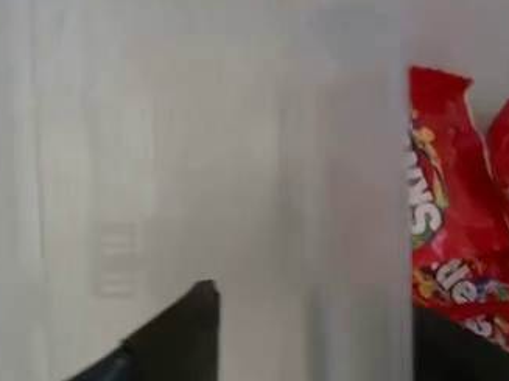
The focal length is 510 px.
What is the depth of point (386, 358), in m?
0.088
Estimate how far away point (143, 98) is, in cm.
20.4
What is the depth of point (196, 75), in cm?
20.6
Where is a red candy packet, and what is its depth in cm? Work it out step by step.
Pixel: (459, 224)
Opposite edges: (452, 74), (463, 257)
Apparent size = √((463 - 452)² + (257 - 74)²) = 183 px
Physical size ≈ 7.1 cm
Distance from the camera = focal length · physical size / apparent size = 510 · 7.1 / 183 = 19.8 cm
